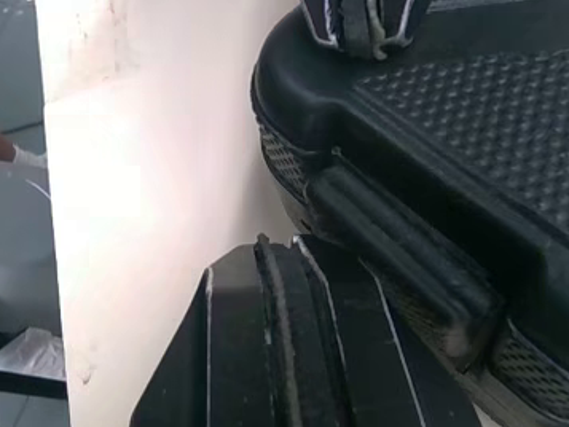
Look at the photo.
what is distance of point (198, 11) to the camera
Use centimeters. 17 cm
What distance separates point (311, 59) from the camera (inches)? 3 in
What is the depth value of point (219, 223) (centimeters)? 13 cm
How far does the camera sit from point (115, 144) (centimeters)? 15 cm
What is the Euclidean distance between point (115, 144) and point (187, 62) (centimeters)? 3 cm
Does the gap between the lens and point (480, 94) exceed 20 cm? no
